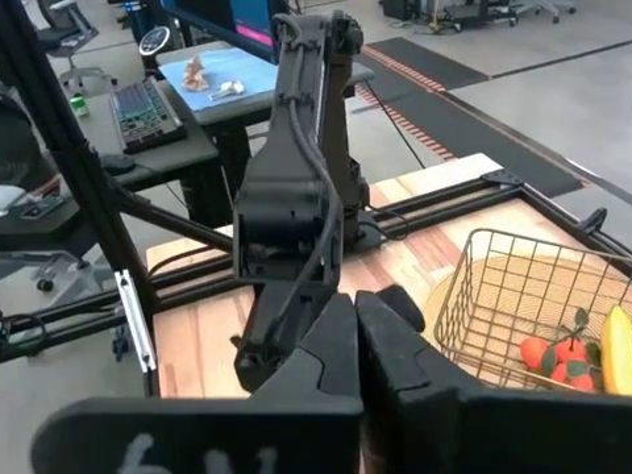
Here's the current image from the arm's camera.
Looking through the camera, the surface at column 464, row 95 is about one hundred thirty inches away.
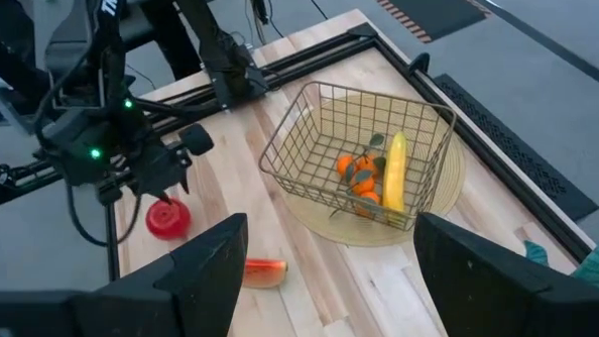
Looking through the camera, the surface at column 535, row 17 is about eighty inches away.
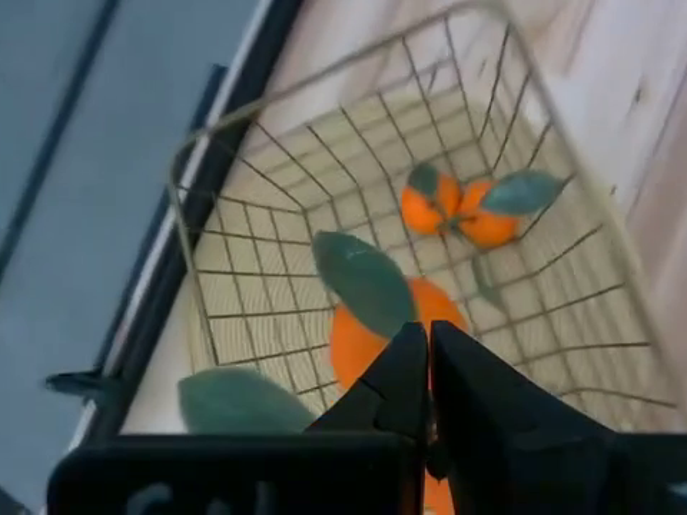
Looking through the camera, the surface at column 483, row 324 is about thirteen inches away.
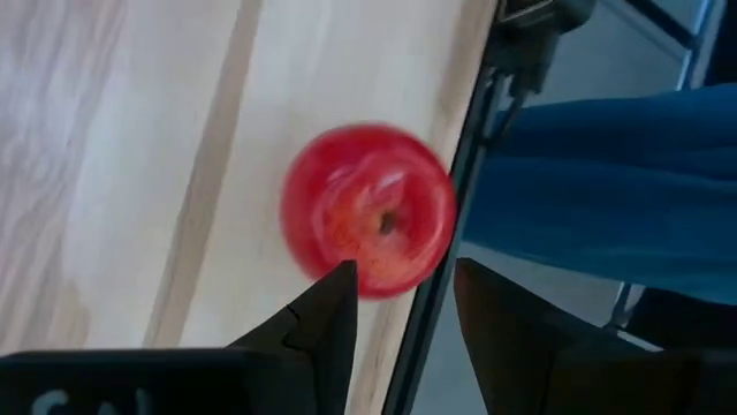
Looking through the camera, the surface at column 42, row 202 is about six inches away.
